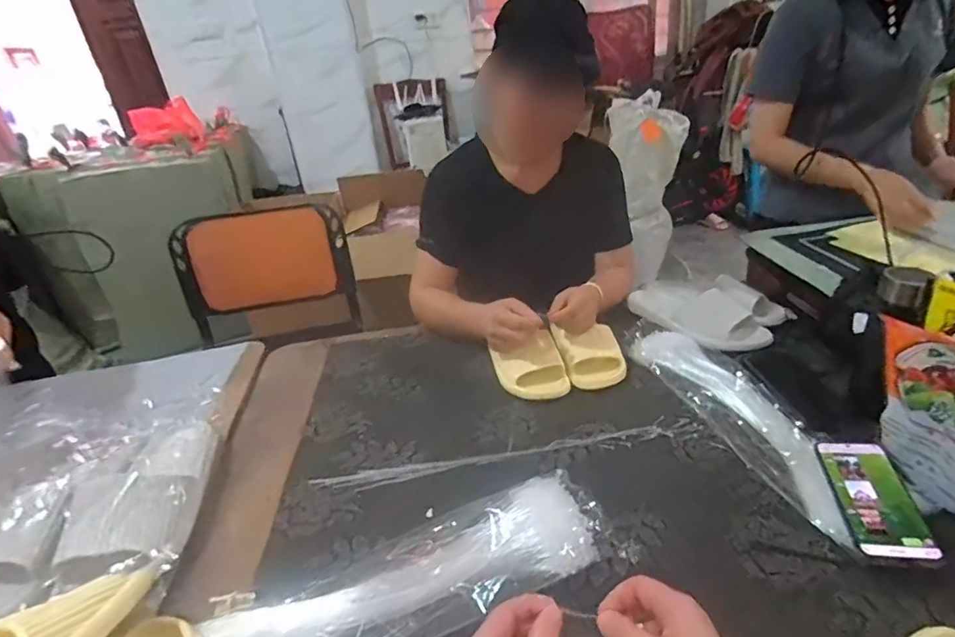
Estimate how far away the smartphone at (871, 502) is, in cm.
57.2
